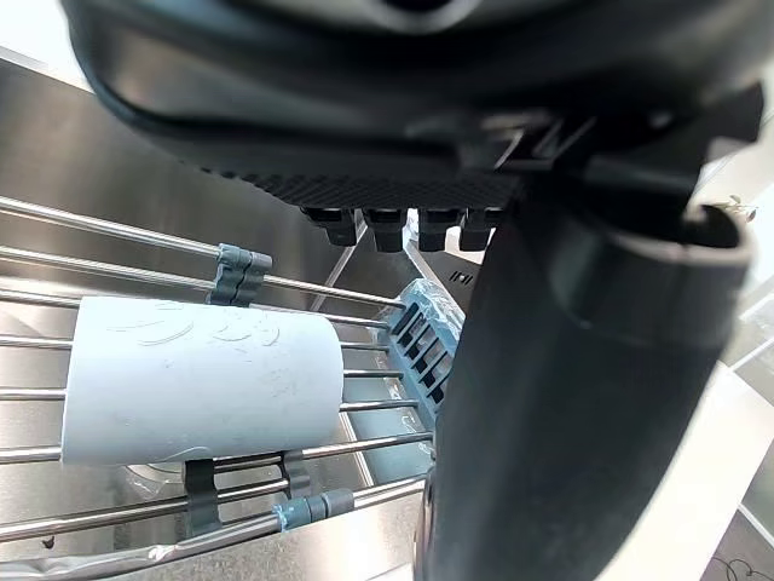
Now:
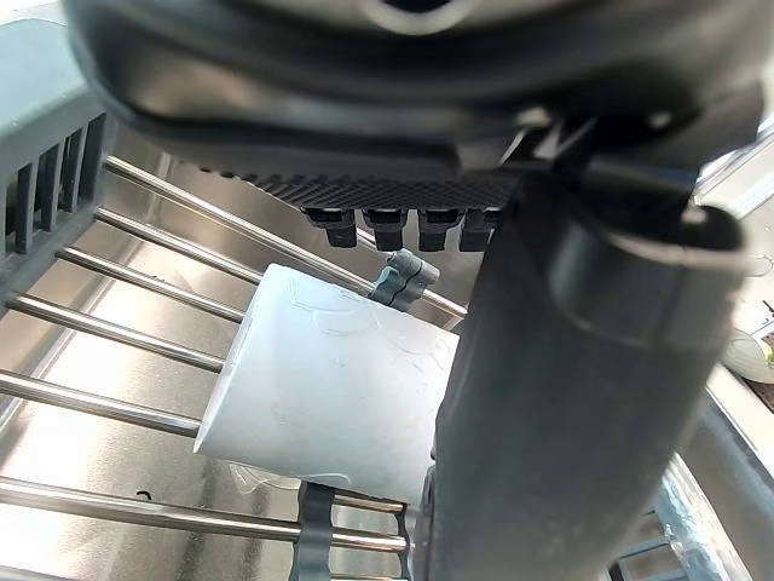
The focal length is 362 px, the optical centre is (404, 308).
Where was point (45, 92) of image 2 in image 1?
out of view
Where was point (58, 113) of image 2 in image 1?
out of view
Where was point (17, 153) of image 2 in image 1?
out of view
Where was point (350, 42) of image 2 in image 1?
on the gripper
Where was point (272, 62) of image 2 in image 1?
on the gripper
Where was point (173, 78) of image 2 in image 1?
on the gripper
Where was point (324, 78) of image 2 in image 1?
on the gripper
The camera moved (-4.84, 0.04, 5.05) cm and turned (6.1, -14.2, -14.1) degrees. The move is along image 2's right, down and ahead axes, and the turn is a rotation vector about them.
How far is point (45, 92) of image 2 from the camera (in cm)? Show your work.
Same point in image 1: out of view, so can't triangulate
Depth ≈ 14.4 cm
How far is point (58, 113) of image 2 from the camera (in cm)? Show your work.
Same point in image 1: out of view, so can't triangulate
Depth ≈ 14.4 cm
